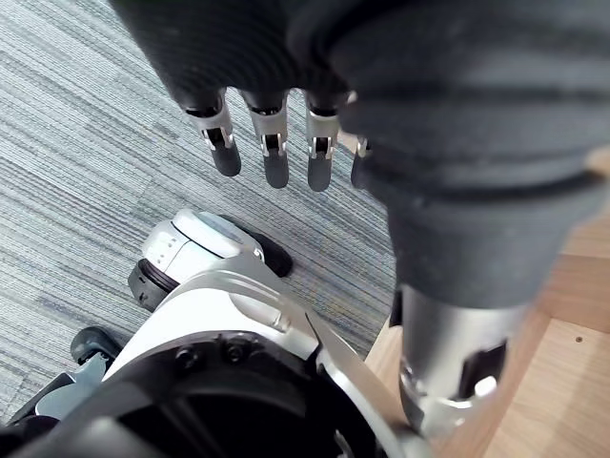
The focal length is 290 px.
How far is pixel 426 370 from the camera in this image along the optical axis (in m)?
0.072

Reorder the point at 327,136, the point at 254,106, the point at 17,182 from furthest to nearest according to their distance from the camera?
the point at 17,182 → the point at 327,136 → the point at 254,106

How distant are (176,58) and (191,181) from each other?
532 millimetres

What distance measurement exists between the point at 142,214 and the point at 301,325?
0.546 metres

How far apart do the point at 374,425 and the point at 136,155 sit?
24.07 inches

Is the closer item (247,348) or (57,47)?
(247,348)

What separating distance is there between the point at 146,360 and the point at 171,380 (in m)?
0.013

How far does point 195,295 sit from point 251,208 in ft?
1.619

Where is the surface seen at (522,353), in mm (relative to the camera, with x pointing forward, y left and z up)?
(664, -476, -265)

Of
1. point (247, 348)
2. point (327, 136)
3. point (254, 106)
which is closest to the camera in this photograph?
point (247, 348)

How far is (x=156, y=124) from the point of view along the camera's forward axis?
0.548 meters

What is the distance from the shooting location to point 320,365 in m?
0.103

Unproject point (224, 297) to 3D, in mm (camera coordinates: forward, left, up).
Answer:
(116, 36, -24)

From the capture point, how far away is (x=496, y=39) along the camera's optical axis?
0.039 metres

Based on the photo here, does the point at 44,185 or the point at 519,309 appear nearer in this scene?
the point at 519,309

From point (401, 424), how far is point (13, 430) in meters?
0.315

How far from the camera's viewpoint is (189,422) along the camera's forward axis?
0.077 m

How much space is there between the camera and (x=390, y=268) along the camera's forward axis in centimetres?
68.0

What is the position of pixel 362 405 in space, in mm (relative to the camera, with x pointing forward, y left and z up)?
(91, -15, -53)

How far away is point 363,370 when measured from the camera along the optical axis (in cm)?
10.9

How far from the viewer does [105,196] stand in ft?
1.744

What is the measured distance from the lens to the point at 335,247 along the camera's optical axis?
25.34 inches

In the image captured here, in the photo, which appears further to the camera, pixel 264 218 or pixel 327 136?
pixel 264 218
